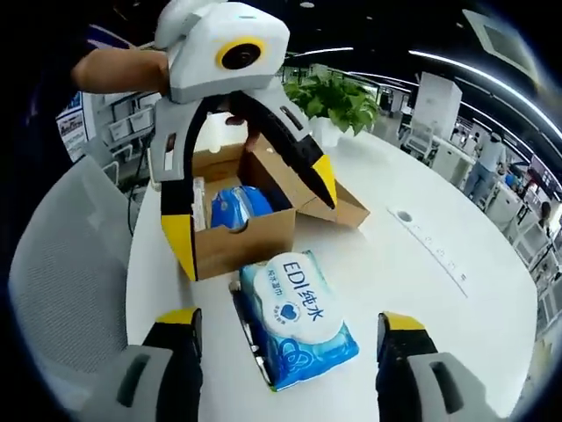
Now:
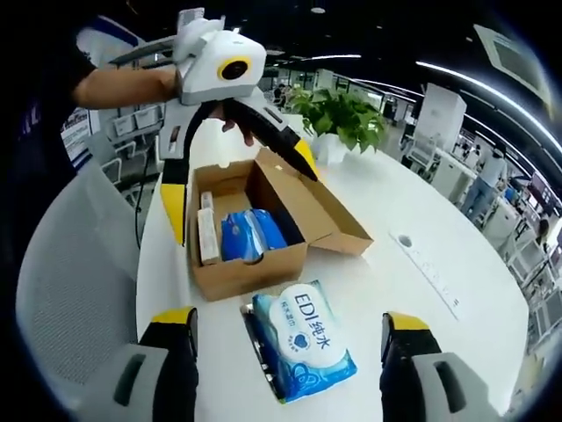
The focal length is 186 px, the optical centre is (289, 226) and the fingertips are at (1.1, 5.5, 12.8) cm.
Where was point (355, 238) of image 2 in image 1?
[346, 204]
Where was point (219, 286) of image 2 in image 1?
[205, 260]
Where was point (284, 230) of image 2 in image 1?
[274, 202]
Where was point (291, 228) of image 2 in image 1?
[280, 197]
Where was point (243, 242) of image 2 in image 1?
[231, 215]
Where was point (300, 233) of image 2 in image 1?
[289, 201]
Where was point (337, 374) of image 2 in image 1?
[334, 354]
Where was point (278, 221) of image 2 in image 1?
[268, 196]
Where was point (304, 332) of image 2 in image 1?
[292, 302]
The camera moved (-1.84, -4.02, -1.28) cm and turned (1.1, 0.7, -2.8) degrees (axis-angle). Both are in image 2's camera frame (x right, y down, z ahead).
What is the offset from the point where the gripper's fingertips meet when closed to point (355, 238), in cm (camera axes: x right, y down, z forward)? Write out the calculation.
Same point in image 1: (346, 204)
Lens distortion: too large to triangulate
Depth by eye ≈ 28.0 cm
Right of the camera ≈ 10.3 cm
Down from the camera ≈ 2.0 cm
From the fingertips = (right, down, depth) - fingertips = (10.3, 2.0, 28.0) - (1.1, 5.5, 12.8) = (9.2, -3.5, 15.2) cm
Between the fingers? no
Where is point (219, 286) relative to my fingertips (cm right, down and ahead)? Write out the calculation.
Same point in image 1: (205, 260)
Lens distortion: too large to triangulate
Depth by eye ≈ 23.2 cm
Right of the camera ≈ -9.6 cm
Down from the camera ≈ 8.2 cm
From the fingertips = (right, down, depth) - fingertips = (-9.6, 8.2, 23.2) - (1.1, 5.5, 12.8) = (-10.7, 2.7, 10.4) cm
Between the fingers? no
